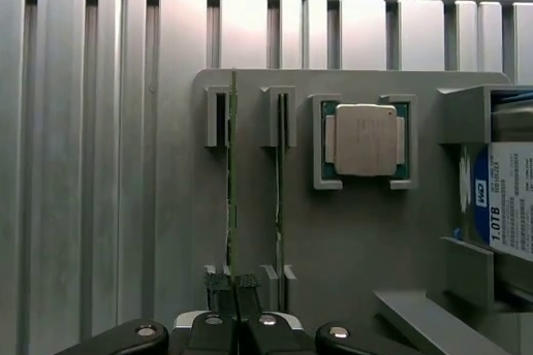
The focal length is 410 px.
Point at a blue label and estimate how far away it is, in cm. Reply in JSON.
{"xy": [479, 170], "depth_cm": 23.3}
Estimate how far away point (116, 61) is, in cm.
26.4
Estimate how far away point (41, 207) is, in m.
0.26
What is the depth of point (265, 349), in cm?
8.5
